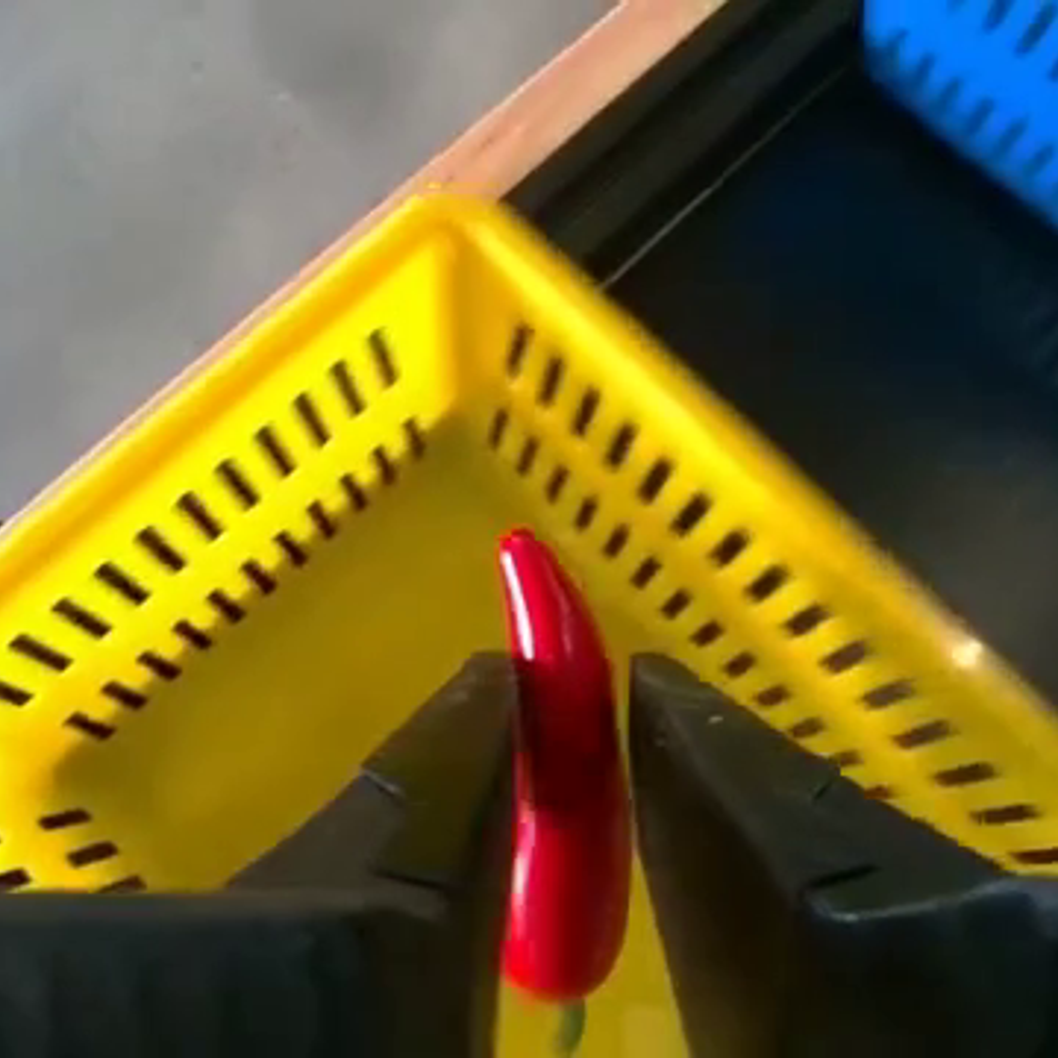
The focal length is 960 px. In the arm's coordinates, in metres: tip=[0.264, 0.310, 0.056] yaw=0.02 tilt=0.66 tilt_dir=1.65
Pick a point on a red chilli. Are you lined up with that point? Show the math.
Red chilli: at (556, 747)
Where the gripper would land if lowered straight down: (581, 702)
Offset right in the image ≈ -0.002 m
Offset up in the image ≈ -0.006 m
Image right, in the arm's axes = (cos(yaw), sin(yaw)) = (cos(0.02), sin(0.02)) = (1.000, 0.020)
Image up, in the arm's axes = (-sin(yaw), cos(yaw)) = (-0.020, 1.000)
Move = offset right * image right + offset up * image up = -0.002 * (1.000, 0.020) + (-0.006) * (-0.020, 1.000) = (-0.002, -0.006) m
Target = tip + move = (0.264, 0.310) + (-0.002, -0.006) = (0.262, 0.304) m
Length of the move = sqrt((-0.002)^2 + (-0.006)^2) = 0.006 m
Lined up (within 0.02 m)? 0.006 < 0.02, so yes
